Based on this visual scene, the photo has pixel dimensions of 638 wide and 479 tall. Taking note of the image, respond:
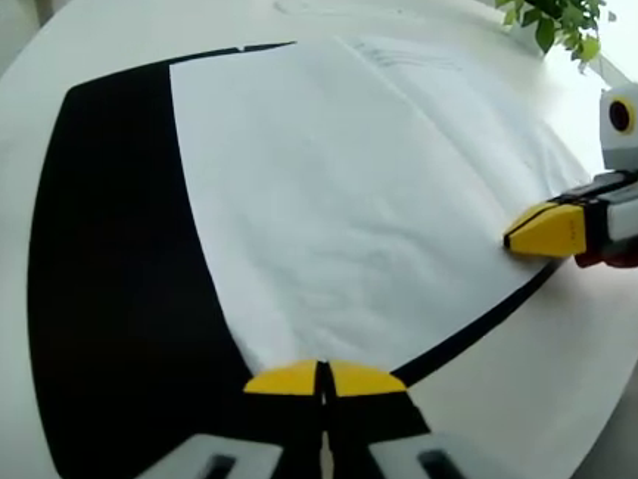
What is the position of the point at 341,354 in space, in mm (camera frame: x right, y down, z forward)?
(9, 50, 128)

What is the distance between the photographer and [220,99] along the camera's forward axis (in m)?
0.210

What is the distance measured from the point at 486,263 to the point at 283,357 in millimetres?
123

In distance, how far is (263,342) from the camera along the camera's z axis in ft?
0.413

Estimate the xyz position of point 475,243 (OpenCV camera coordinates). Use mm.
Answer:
(92, 4, 167)

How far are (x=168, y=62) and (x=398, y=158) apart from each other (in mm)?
232

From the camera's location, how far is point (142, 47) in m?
0.253

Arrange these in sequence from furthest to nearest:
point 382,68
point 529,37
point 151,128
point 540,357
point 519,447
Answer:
1. point 529,37
2. point 382,68
3. point 151,128
4. point 540,357
5. point 519,447

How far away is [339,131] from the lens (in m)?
0.203

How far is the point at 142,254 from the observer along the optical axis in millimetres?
138

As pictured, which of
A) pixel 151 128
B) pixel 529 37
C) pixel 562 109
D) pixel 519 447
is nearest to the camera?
pixel 519 447

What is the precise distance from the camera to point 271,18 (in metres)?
0.330

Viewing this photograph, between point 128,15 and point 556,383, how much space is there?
0.641 meters

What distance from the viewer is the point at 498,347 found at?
0.464ft

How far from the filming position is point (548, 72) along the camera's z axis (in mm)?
502

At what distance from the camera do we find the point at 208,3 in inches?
13.84

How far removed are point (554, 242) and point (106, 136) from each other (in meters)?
0.300

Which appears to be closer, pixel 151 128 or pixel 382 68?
pixel 151 128

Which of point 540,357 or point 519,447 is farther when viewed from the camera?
point 540,357

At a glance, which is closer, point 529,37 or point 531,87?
point 531,87

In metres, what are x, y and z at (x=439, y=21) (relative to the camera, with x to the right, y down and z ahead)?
(0.248, -0.441, 0.484)

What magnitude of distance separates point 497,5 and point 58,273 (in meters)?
1.158

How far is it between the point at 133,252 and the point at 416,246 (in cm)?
14.8
